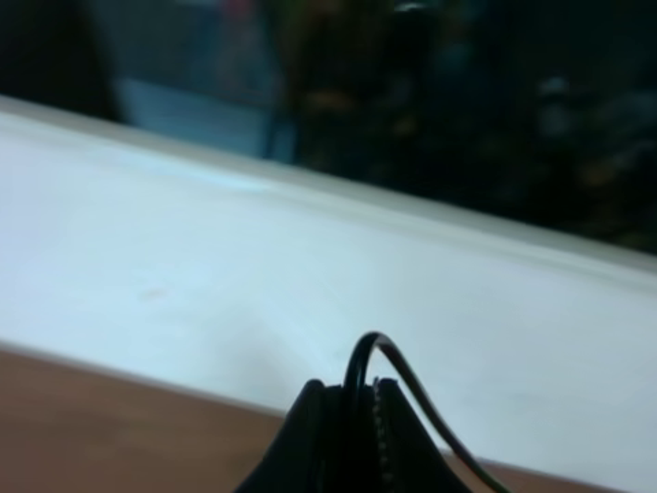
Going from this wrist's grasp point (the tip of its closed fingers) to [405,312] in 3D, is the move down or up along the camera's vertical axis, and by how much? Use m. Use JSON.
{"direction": "down", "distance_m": 0.055}

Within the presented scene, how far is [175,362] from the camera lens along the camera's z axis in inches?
26.54

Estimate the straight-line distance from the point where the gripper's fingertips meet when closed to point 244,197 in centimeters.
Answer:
47.5

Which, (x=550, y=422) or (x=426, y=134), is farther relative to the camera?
(x=426, y=134)

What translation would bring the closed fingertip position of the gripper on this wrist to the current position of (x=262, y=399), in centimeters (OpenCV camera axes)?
(-10.5, 20.0, 59.1)

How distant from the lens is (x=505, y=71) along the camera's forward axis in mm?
725

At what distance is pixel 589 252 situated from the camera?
546 mm

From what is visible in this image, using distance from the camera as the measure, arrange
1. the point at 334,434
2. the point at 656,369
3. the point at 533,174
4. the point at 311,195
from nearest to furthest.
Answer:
the point at 334,434
the point at 311,195
the point at 656,369
the point at 533,174

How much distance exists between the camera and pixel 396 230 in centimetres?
54.2

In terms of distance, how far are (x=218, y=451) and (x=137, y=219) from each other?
0.34m

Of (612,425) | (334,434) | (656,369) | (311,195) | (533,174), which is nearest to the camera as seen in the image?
(334,434)

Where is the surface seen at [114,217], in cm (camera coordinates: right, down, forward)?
(-27.2, -3.7, 58.0)

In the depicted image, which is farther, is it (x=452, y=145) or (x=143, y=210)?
(x=452, y=145)

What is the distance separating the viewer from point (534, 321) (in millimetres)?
573

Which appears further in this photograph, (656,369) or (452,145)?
(452,145)

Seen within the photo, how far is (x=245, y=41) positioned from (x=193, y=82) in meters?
0.11

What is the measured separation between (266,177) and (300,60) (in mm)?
327

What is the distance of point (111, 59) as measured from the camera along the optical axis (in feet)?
2.48

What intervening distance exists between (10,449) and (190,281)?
0.30 metres

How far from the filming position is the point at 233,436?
2.155 ft

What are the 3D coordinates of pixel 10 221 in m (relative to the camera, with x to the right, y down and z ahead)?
(-0.417, -0.033, 0.603)

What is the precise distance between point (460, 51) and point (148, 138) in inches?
20.67

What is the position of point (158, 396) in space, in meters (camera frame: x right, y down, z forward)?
(-0.259, 0.229, 0.692)

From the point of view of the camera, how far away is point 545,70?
0.71 metres

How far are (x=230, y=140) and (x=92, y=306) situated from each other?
13.00 inches

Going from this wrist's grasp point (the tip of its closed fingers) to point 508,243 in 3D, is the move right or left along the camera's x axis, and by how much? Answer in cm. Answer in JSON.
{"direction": "right", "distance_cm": 21.9}

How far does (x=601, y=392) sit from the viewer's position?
610 millimetres
